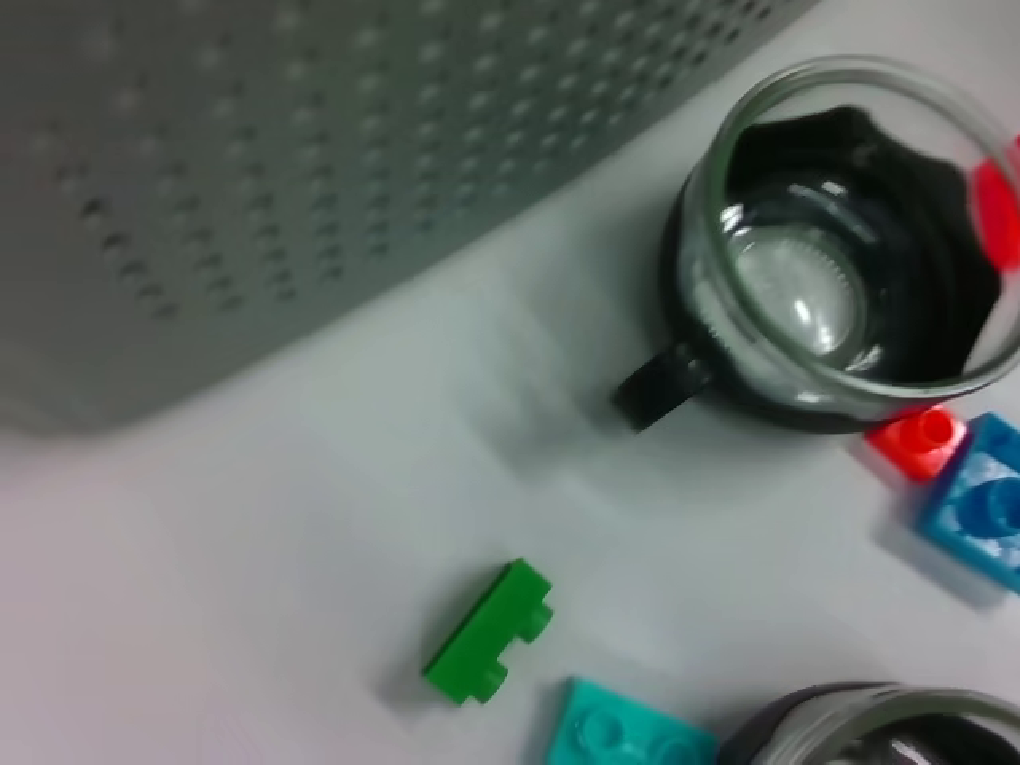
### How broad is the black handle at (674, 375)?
1.1 centimetres wide.

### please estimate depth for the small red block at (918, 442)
It's roughly 23.1 centimetres from the lens.

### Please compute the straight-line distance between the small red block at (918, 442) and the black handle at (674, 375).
Somewhere around 7.2 centimetres.

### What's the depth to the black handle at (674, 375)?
The black handle at (674, 375) sits about 20.0 centimetres away.

